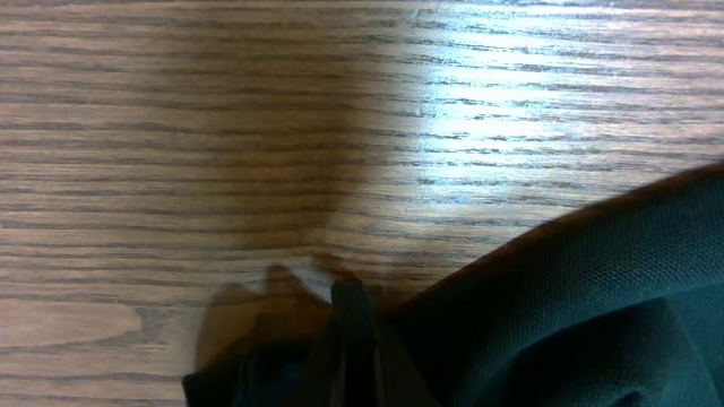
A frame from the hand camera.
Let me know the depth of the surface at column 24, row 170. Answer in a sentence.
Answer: Relative to the camera, the surface at column 24, row 170 sits at a depth of 9.6 cm.
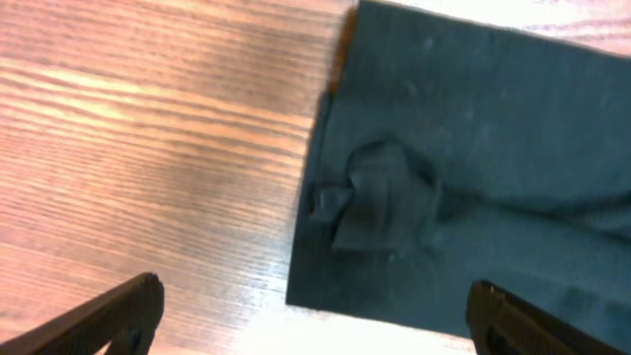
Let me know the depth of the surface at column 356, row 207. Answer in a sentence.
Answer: Relative to the camera, the surface at column 356, row 207 sits at a depth of 15.7 cm.
